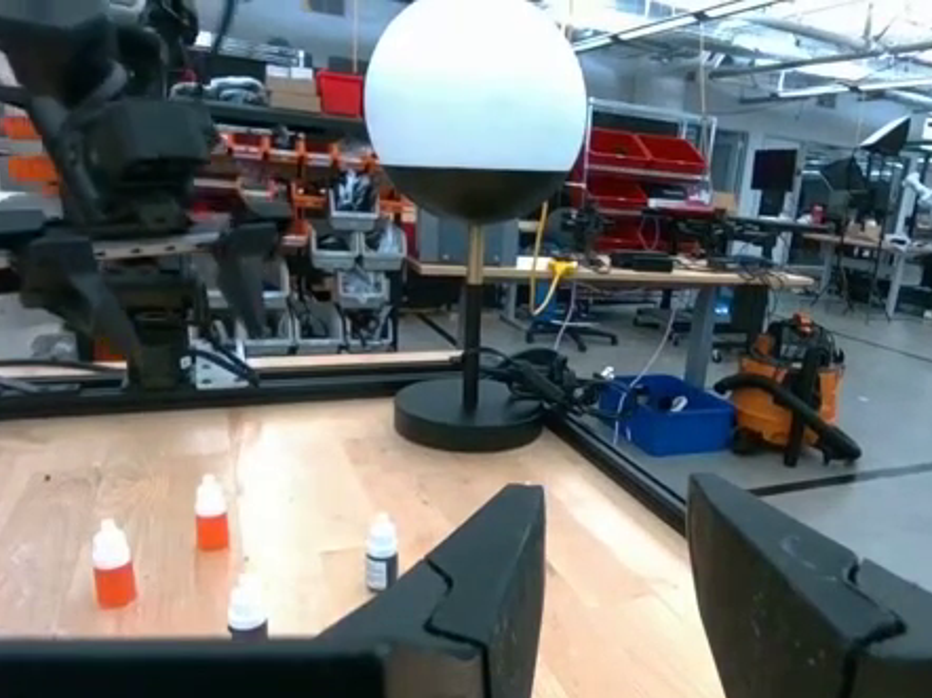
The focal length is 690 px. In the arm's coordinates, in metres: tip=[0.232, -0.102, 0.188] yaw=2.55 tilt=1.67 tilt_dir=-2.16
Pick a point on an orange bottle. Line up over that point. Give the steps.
Orange bottle: at (114, 572)
Going straight down, the gripper lands: below the picture
Error right in the picture ≈ -0.243 m
Error up in the picture ≈ 0.242 m
Picture right, in the arm's axes = (cos(yaw), sin(yaw)) = (cos(2.55), sin(2.55)) = (-0.830, 0.558)
Picture up, in the arm's axes = (-sin(yaw), cos(yaw)) = (-0.558, -0.830)
Move = error right × picture right + error up × picture up = -0.243 × (-0.830, 0.558) + 0.242 × (-0.558, -0.830) = (0.067, -0.336) m
New position = tip + move = (0.232, -0.102) + (0.067, -0.336) = (0.299, -0.438) m
Distance to move = √(0.067² + (-0.336)²) = 0.343 m
Already lined up (within 0.02 m)? 0.343 ≥ 0.02, so no
